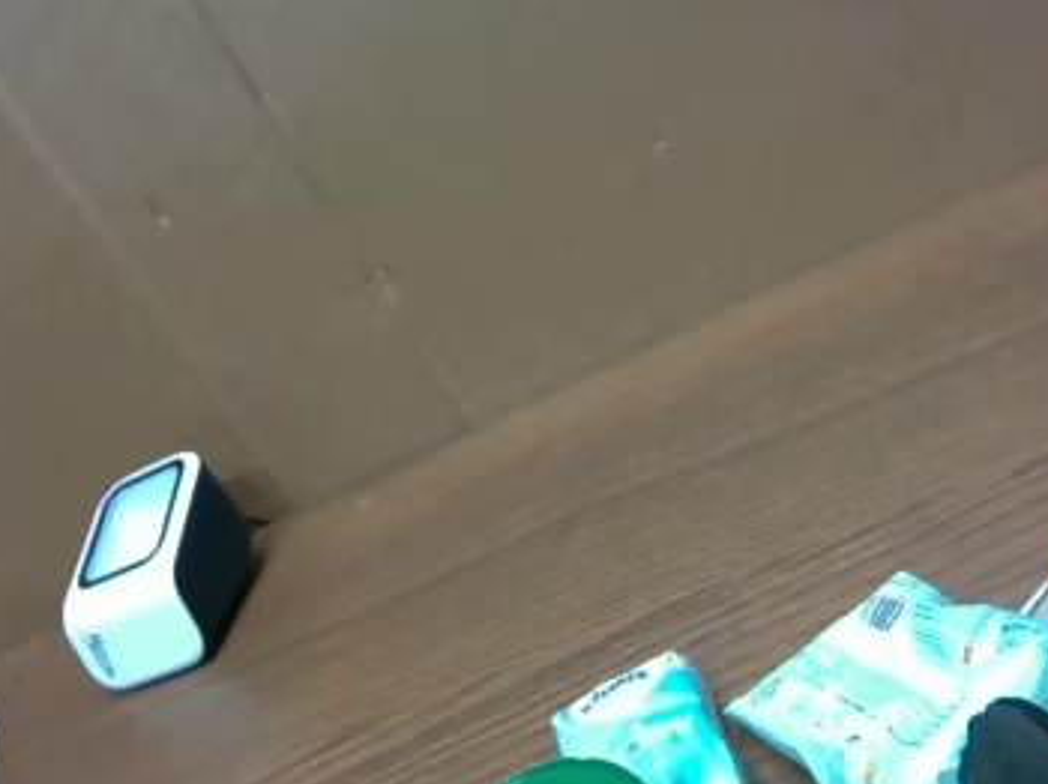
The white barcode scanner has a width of 0.121 metres.
